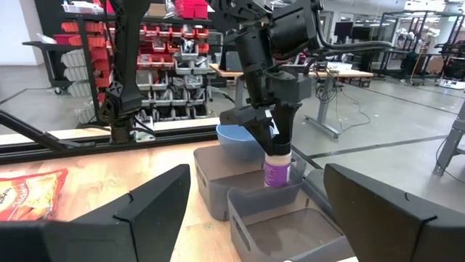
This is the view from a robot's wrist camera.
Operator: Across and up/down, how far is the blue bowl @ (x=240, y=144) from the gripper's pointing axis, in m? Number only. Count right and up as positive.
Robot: (0.003, -0.159)
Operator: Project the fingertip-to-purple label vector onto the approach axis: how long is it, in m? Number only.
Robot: 0.271
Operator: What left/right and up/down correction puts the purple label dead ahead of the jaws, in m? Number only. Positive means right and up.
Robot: (0.066, -0.158)
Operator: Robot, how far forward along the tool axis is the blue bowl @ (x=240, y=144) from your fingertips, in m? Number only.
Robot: 0.397
